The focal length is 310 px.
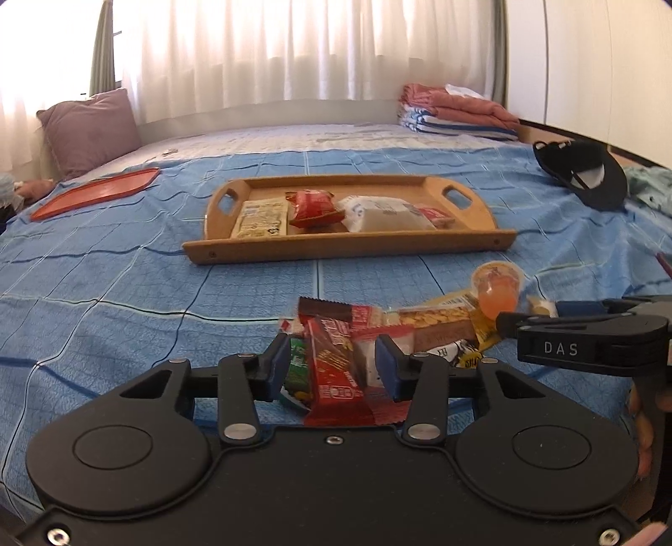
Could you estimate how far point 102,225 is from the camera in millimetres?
412

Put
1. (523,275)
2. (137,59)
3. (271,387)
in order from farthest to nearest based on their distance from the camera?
(137,59), (523,275), (271,387)

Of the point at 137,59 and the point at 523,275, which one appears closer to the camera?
the point at 523,275

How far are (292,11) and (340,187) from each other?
1.423m

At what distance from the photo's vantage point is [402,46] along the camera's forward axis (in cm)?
142.6

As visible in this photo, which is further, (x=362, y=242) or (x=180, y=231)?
(x=180, y=231)

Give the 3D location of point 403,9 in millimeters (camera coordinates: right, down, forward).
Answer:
(383, -1433, 1298)

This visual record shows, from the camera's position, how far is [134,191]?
56.5cm

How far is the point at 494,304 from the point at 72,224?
0.653 meters

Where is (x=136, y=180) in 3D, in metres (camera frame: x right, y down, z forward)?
(-0.500, -0.211, 0.657)

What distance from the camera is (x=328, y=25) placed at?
129.8 centimetres

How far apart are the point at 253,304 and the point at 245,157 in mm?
661

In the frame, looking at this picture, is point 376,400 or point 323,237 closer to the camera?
point 376,400

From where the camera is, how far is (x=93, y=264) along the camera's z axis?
0.301m

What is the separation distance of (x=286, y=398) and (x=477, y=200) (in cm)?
36.1

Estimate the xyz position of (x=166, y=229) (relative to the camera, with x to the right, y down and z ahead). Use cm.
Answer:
(-22.5, -4.7, 37.4)

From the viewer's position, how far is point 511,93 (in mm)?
1336

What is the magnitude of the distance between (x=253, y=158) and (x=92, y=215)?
0.444 meters

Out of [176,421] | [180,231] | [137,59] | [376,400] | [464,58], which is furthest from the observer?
[464,58]

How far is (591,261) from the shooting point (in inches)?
11.81

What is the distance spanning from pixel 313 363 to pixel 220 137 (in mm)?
1428

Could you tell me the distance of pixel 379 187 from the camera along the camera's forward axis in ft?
1.703

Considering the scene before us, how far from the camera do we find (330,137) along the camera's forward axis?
3.699ft
